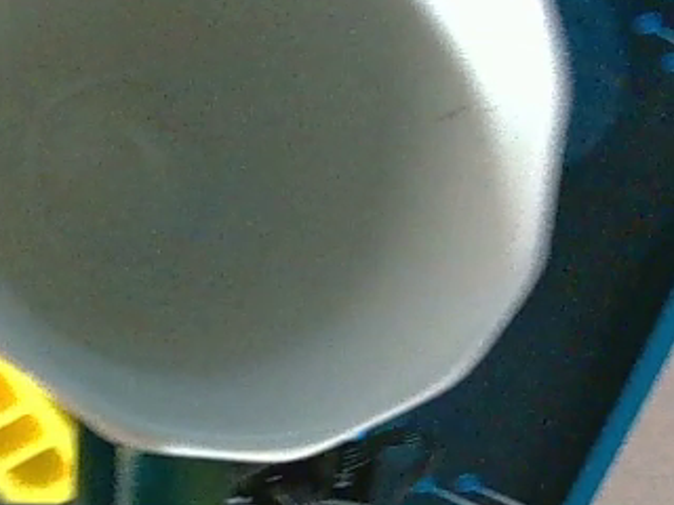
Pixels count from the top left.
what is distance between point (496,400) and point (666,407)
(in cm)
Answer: 14.8 cm
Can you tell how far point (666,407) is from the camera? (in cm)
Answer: 67.5 cm
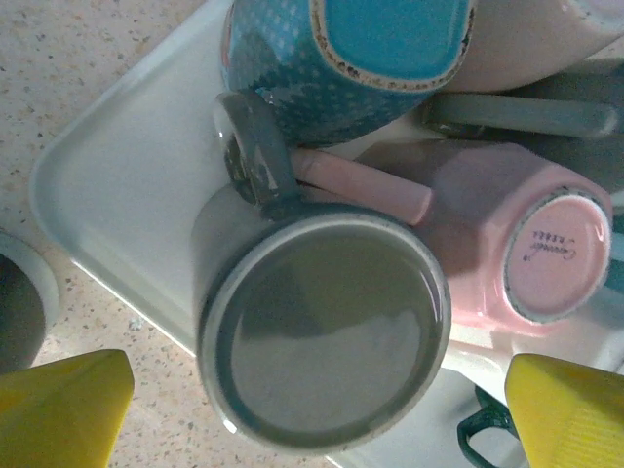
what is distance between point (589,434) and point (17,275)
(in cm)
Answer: 18.8 cm
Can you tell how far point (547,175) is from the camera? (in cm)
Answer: 12.2 cm
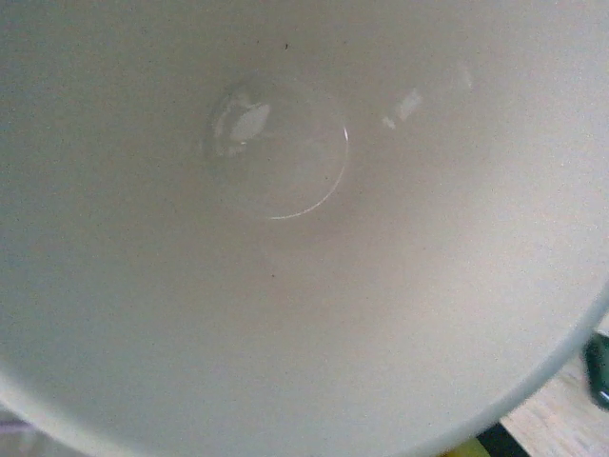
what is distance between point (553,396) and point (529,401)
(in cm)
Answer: 1.7 cm
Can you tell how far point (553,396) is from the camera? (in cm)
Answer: 28.0 cm
